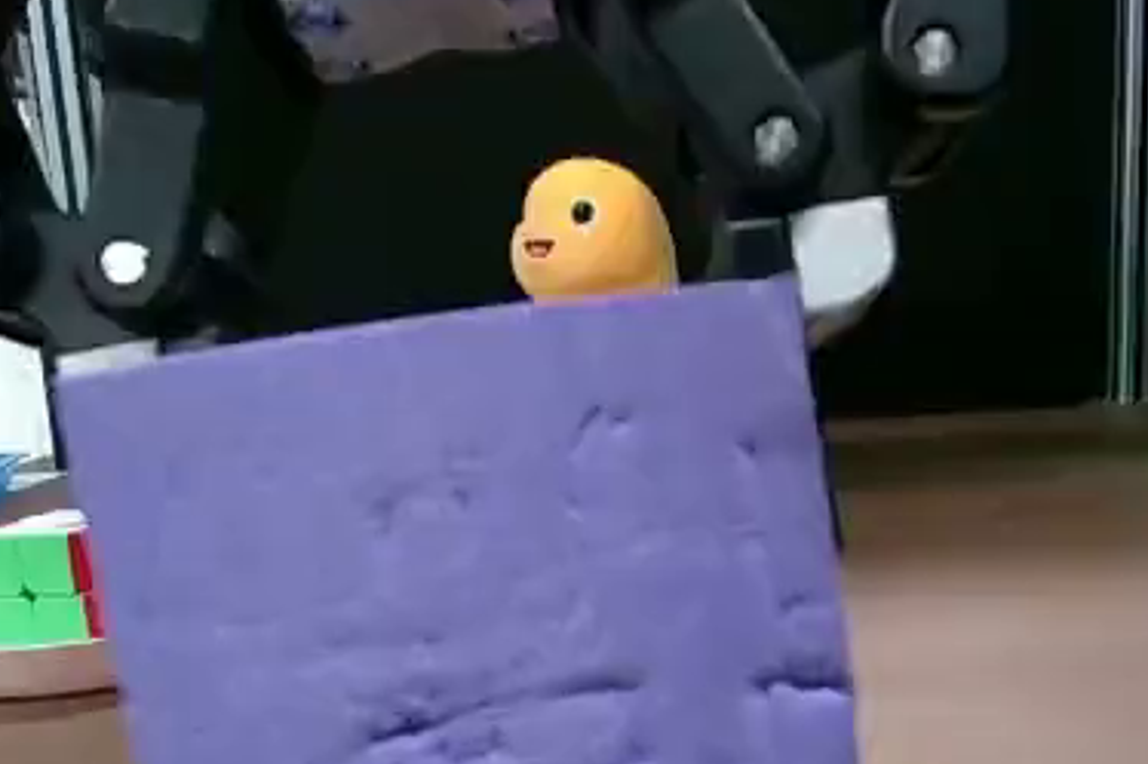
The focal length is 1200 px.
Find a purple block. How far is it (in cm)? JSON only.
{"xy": [468, 587], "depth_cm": 9.1}
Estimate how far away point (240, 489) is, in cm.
9.1
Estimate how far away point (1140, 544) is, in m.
0.599
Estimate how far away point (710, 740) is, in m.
0.093
